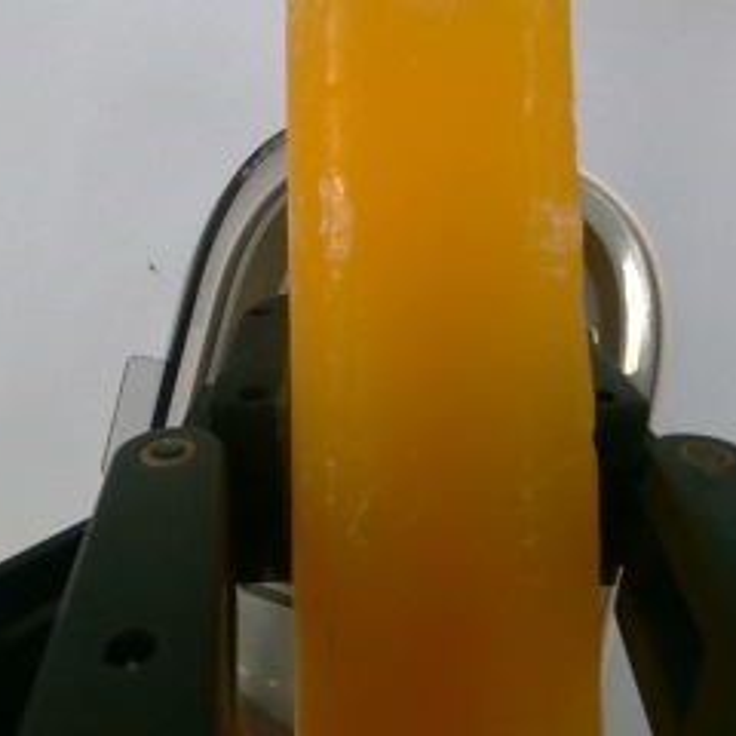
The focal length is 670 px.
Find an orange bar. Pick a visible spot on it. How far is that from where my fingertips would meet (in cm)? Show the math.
Where the fingertips would meet: pixel (385, 339), depth ≈ 10.8 cm
Orange bar: pixel (443, 406), depth ≈ 7.4 cm
Ahead = object depth - fingertip depth = 7.4 - 10.8 = -3.4 cm
Right of the fingertips ≈ 0.5 cm
Down from the fingertips ≈ 0.9 cm
Distance = √(ahead² + right² + down²) = √((-3.4)² + 0.5² + 0.9²) = 3.6 cm
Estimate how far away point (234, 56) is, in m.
0.176
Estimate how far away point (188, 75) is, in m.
0.176
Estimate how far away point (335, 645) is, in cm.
7.3
